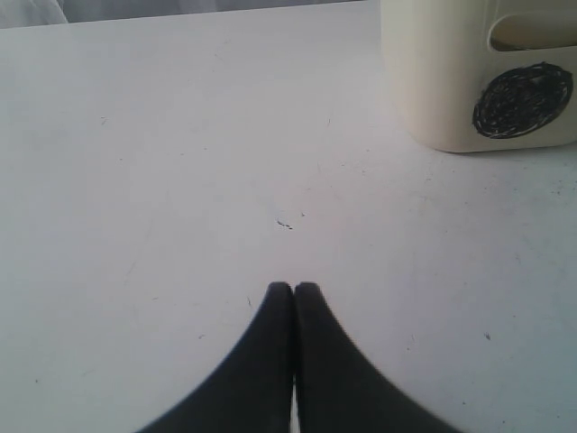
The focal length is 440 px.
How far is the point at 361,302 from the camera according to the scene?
10.99 inches

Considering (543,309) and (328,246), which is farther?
(328,246)

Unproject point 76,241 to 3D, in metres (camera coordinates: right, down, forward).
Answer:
(-0.163, 0.035, 0.343)

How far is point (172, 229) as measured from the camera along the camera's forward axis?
0.343m

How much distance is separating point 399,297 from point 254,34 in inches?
17.49

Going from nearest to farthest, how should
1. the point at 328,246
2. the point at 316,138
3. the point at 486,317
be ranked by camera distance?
the point at 486,317 → the point at 328,246 → the point at 316,138

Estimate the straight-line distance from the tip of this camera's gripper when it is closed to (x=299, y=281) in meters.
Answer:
0.178

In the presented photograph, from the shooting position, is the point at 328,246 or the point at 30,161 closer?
the point at 328,246

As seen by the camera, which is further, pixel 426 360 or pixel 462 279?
pixel 462 279

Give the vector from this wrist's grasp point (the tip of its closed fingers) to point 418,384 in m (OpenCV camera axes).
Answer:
(0.068, 0.068, 0.119)

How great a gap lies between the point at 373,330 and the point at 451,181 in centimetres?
15.2

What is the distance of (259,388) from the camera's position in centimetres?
7.0

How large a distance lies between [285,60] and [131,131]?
0.659 feet

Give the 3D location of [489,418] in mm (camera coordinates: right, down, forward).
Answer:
(100, 110, 223)

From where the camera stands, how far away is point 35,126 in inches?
18.82

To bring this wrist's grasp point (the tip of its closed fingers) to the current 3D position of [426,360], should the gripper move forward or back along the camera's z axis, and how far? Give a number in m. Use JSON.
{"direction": "forward", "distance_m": 0.129}

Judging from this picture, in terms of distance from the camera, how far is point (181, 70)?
54.4 centimetres

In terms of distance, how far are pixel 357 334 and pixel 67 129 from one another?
37.1cm

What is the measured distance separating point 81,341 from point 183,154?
0.626 ft

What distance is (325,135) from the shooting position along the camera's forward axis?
416mm

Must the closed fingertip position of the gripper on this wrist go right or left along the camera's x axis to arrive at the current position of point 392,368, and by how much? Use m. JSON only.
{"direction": "right", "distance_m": 0.056}

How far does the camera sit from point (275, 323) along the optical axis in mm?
93

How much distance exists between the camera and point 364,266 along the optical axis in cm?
30.0

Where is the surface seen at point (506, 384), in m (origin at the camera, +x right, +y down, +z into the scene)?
(0.114, 0.098, 0.234)

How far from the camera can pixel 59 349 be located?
273 mm

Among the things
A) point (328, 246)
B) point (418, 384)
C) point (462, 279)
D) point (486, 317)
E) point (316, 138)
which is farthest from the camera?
point (316, 138)

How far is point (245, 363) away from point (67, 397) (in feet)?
0.733
